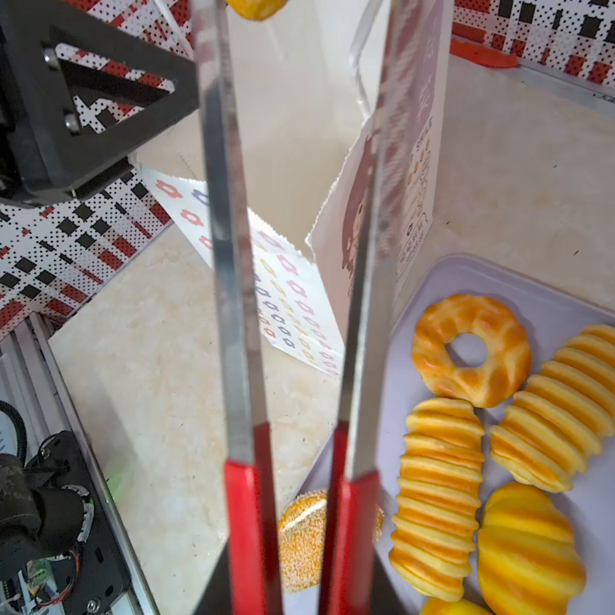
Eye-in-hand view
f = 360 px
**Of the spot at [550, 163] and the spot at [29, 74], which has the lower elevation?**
the spot at [550, 163]

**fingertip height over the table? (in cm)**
27.9 centimeters

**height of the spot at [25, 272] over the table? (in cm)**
5.5 centimeters

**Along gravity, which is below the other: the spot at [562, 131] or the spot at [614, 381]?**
the spot at [562, 131]

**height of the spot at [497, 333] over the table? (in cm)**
2.8 centimeters

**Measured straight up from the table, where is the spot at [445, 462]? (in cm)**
4.4 centimeters

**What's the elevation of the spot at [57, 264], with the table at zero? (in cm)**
3.1 centimeters

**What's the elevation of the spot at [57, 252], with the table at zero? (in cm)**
4.4 centimeters

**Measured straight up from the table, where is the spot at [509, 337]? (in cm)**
3.0 centimeters

